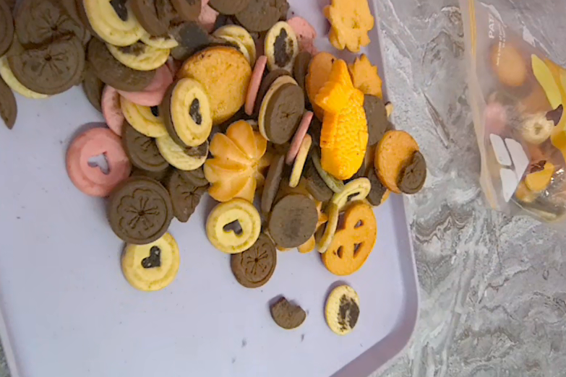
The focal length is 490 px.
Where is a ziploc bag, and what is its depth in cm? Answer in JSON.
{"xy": [525, 92], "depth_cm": 44.5}
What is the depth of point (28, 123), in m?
0.213
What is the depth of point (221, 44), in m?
0.245
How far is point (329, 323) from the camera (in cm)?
32.2
